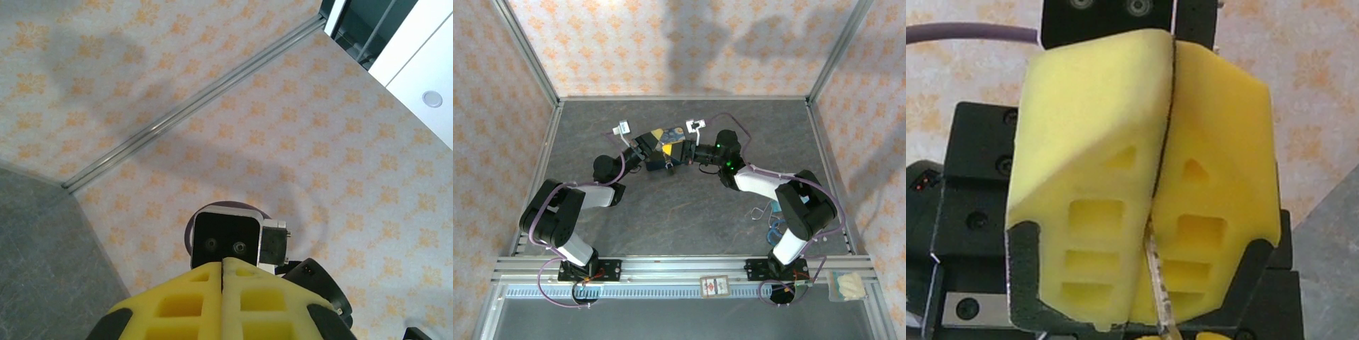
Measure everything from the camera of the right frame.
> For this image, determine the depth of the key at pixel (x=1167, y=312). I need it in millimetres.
95 mm.
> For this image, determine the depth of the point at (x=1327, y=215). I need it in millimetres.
561 mm.
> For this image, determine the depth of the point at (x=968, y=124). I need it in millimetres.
155 mm.
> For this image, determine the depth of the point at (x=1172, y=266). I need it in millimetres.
104 mm.
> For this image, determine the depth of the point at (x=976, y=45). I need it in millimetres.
626 mm.
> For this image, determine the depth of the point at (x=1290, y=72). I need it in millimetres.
626 mm.
